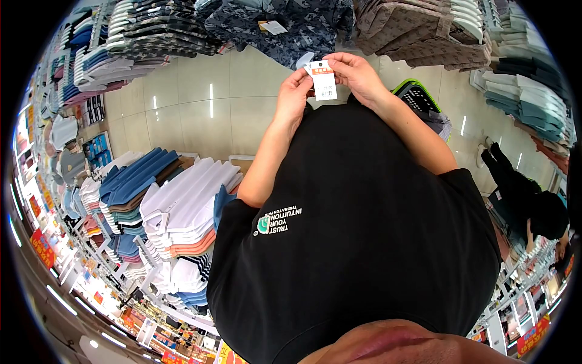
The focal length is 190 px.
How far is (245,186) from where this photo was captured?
0.408 meters

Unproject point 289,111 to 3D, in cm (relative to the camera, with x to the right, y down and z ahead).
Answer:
(-1.4, -15.3, 34.2)

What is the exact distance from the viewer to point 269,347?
0.465 feet

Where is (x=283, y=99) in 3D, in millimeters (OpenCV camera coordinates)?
(-26, -176, 336)

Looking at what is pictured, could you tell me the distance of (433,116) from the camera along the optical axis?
3.053ft

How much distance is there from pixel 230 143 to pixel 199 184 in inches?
28.18

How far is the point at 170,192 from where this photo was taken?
0.908 meters

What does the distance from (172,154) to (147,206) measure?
0.673 metres

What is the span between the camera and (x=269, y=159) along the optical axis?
1.268 feet

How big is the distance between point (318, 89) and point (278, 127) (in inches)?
4.73

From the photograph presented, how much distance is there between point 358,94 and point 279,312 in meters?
0.395

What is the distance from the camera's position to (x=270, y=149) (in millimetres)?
378

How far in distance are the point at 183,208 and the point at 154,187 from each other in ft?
1.096

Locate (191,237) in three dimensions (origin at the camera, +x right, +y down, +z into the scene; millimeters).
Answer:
(-498, 228, 762)

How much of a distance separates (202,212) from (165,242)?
25.5 cm

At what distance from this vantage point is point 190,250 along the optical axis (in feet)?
2.571

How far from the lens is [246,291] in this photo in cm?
20.2

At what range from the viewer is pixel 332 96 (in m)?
0.354
